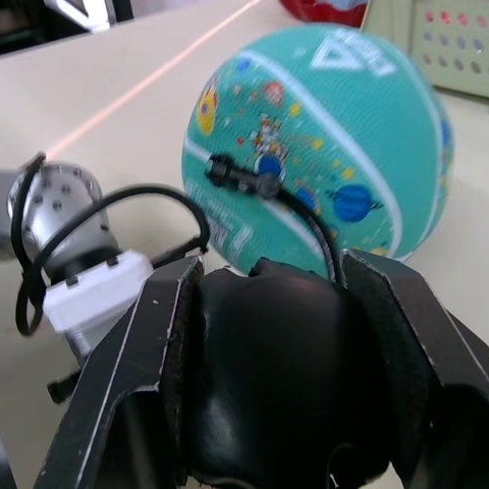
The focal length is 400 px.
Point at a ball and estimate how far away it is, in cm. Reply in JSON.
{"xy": [322, 107], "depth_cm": 19.8}
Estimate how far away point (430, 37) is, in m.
0.46
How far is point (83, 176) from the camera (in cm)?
26.1
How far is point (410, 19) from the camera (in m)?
0.46
